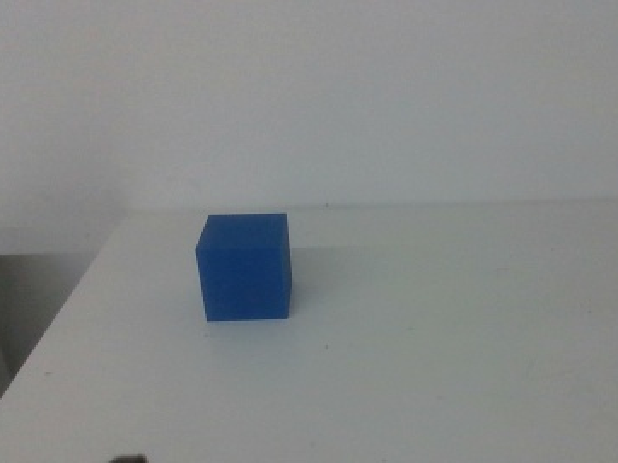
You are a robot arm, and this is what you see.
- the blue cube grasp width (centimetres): 6
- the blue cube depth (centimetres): 47
